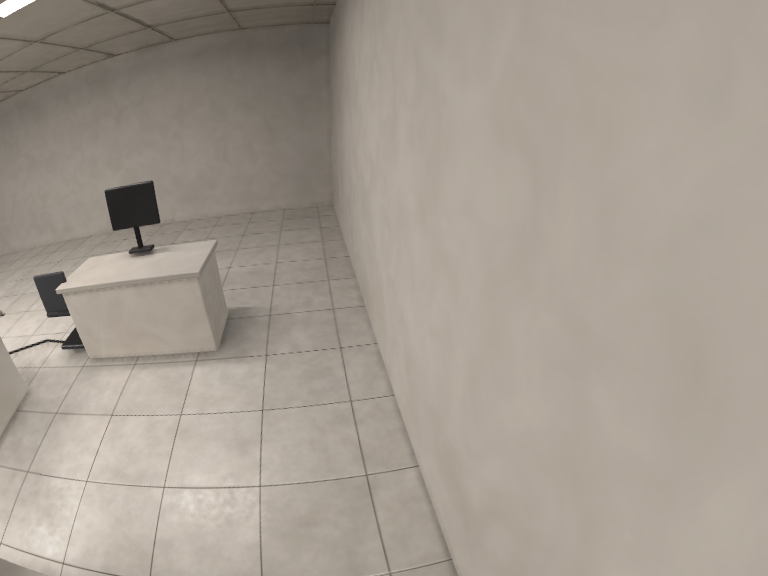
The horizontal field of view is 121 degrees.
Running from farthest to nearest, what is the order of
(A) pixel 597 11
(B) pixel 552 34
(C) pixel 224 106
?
(C) pixel 224 106 > (B) pixel 552 34 > (A) pixel 597 11

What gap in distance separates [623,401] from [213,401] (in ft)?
8.086

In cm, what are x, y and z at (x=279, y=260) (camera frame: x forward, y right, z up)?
(436.2, -129.4, 34.1)

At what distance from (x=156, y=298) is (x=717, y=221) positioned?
3027 mm

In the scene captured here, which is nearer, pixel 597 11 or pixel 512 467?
pixel 597 11

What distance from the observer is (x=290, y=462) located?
1.884m

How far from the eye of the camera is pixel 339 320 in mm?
3210

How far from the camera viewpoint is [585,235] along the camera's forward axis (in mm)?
554

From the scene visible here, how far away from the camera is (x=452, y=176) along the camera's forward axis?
1101 millimetres

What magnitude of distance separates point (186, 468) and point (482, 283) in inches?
77.47

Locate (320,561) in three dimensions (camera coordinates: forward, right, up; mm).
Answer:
(1359, -300, -1293)

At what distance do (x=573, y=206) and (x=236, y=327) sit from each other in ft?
9.997

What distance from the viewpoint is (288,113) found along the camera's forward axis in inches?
222.31

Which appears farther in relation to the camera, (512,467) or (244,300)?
(244,300)

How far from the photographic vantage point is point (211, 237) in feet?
16.939

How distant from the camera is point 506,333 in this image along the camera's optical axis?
34.19 inches

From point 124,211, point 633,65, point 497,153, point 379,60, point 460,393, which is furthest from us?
point 124,211

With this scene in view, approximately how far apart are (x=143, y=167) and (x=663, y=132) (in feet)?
23.811

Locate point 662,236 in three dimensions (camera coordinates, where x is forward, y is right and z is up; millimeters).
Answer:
(390, 380, 70)

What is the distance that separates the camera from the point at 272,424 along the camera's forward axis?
2.132 m

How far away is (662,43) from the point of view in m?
0.303

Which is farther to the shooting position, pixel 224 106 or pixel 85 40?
pixel 224 106

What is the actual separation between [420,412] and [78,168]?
750.4 cm
